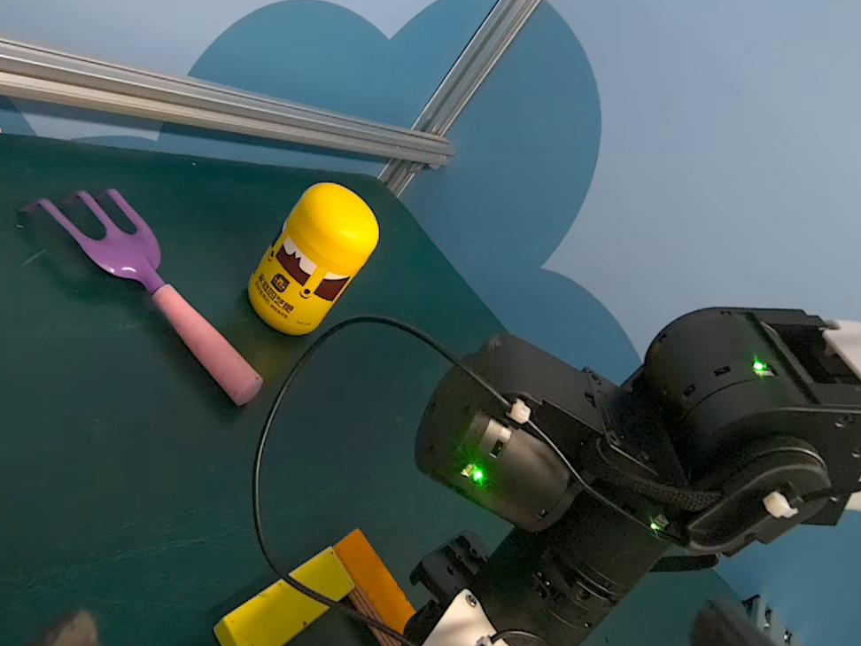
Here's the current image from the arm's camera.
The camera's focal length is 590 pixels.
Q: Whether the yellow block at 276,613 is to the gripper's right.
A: Nope.
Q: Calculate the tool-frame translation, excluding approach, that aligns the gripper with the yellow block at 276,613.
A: 6.4 cm to the left, then 21.5 cm down.
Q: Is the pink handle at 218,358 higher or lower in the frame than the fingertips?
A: Higher.
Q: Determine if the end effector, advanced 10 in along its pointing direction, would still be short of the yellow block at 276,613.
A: Nope.
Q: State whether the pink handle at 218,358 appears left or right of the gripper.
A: Left.
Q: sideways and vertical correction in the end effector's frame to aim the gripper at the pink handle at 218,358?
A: 12.2 cm to the left, then 15.1 cm down.
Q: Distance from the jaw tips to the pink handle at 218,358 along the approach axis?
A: 27.8 cm.
